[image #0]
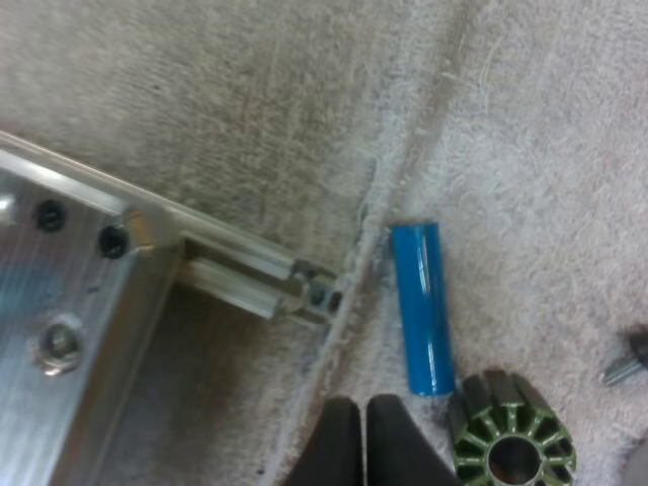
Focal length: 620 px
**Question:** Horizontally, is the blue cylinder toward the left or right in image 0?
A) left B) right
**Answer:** B)

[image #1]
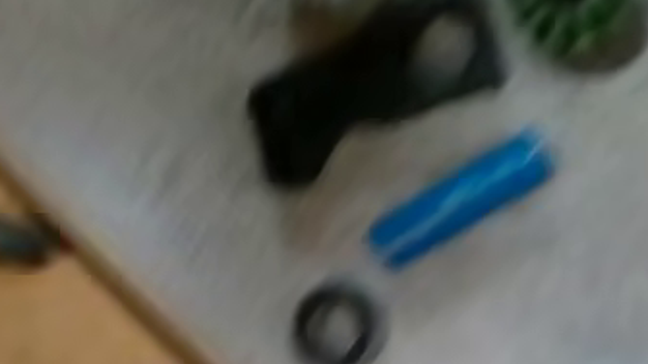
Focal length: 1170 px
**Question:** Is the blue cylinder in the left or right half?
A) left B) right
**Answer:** B)

